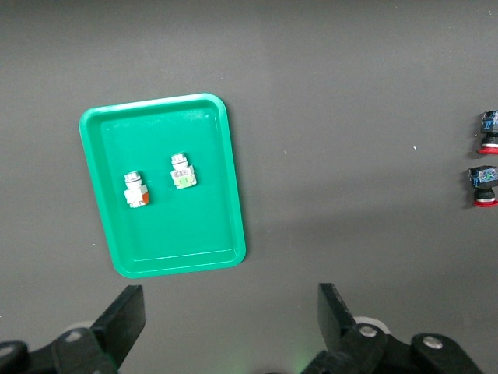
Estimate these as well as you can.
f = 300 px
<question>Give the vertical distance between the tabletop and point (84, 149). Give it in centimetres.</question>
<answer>3 centimeters</answer>
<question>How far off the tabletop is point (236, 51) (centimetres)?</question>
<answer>0 centimeters</answer>
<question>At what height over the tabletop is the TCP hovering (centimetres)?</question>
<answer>43 centimeters</answer>
